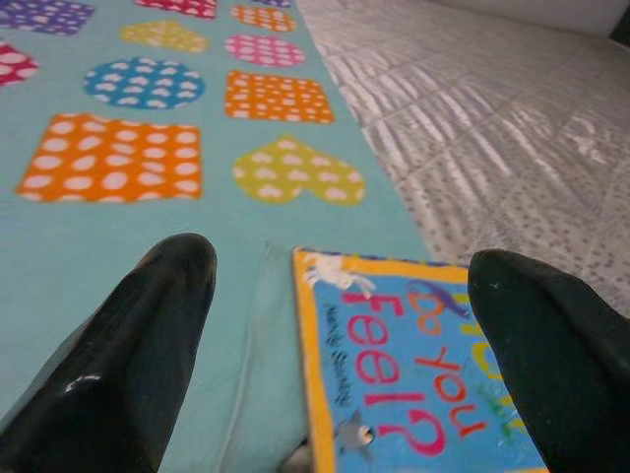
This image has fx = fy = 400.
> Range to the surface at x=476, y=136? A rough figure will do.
About 55 centimeters.
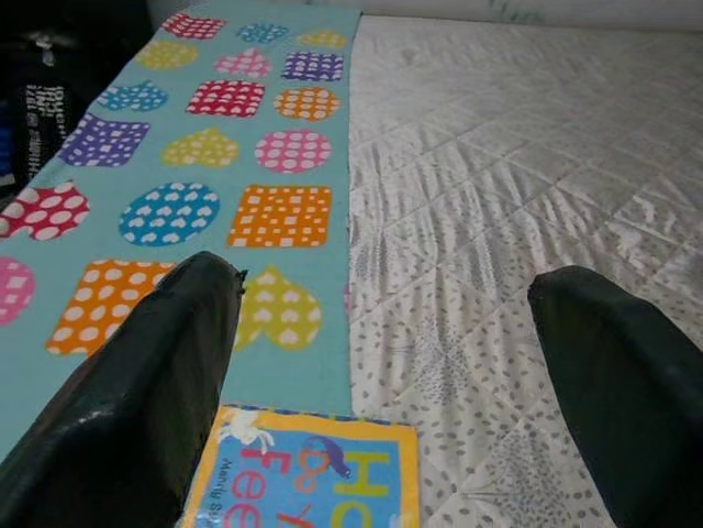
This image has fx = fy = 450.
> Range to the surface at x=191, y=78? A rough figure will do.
About 91 centimeters.
